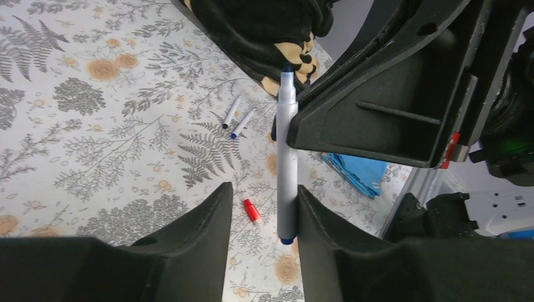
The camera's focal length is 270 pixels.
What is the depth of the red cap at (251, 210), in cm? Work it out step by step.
True size ≈ 3.4 cm
Opposite edges: (245, 200), (257, 220)
Size in the image = sqrt((257 - 245)^2 + (220 - 200)^2) = 23 px
Depth = focal length * true size / size in the image = 270 * 3.4 / 23 = 39.9 cm
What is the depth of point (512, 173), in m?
0.220
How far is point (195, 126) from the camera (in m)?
0.440
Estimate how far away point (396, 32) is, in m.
0.141
